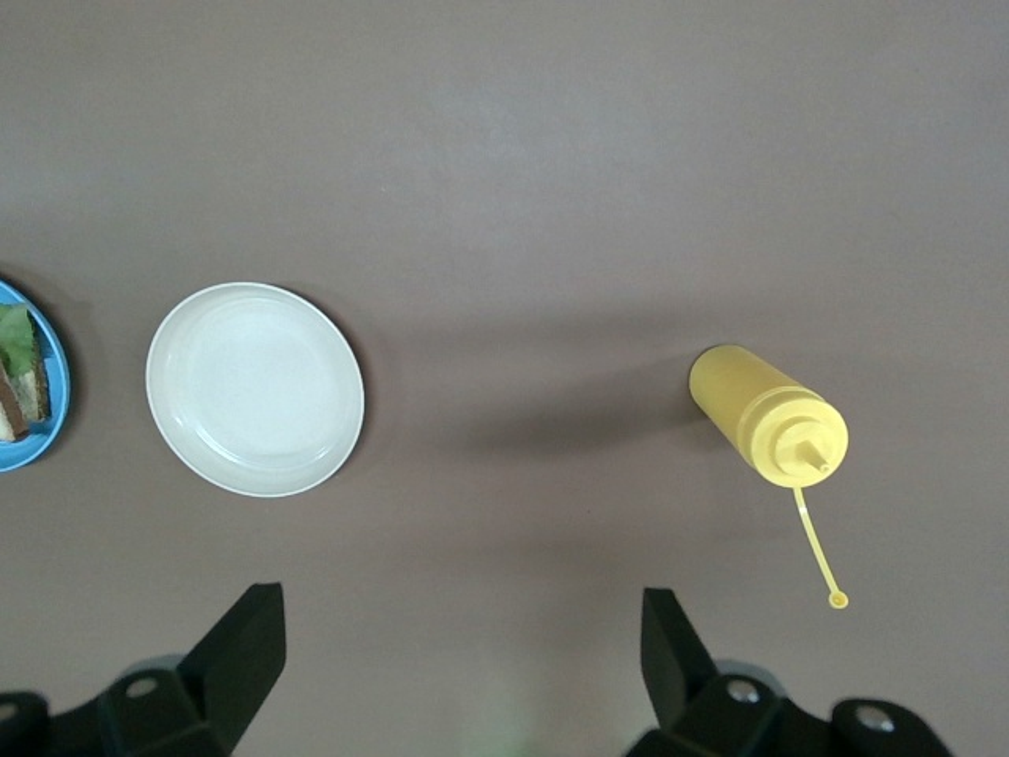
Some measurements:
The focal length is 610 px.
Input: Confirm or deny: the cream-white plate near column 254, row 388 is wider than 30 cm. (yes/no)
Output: No.
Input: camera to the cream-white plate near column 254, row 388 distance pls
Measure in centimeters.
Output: 56.1
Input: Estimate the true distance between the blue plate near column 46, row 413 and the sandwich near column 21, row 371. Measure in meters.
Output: 0.044
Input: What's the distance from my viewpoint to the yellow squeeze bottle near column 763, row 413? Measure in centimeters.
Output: 38.9
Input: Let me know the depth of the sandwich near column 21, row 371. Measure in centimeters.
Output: 54.9
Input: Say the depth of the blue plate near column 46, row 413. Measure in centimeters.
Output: 56.6
